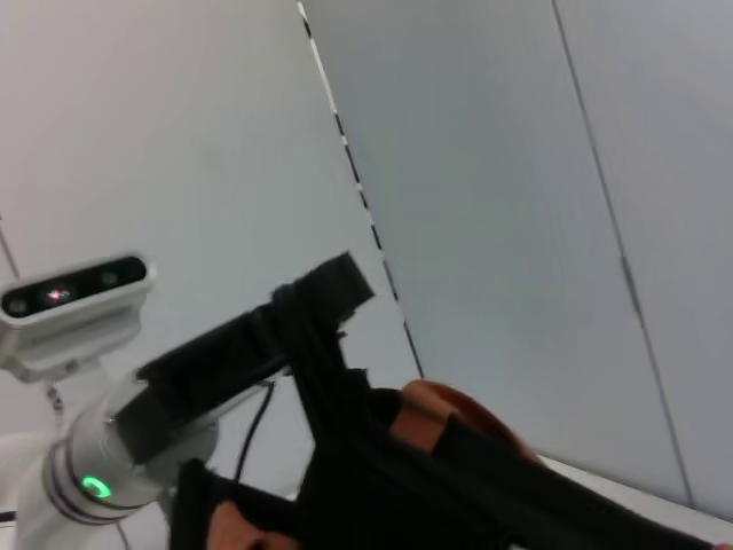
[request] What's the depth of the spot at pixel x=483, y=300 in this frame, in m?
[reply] approximately 0.807 m
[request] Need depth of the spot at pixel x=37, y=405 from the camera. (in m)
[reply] approximately 0.780 m
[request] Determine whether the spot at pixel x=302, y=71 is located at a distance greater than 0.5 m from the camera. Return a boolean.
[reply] true
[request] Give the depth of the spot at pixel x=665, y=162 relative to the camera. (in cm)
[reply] approximately 54.1 cm
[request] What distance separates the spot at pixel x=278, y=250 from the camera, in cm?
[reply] approximately 89.5 cm
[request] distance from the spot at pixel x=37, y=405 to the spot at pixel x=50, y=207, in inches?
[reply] approximately 8.7 in
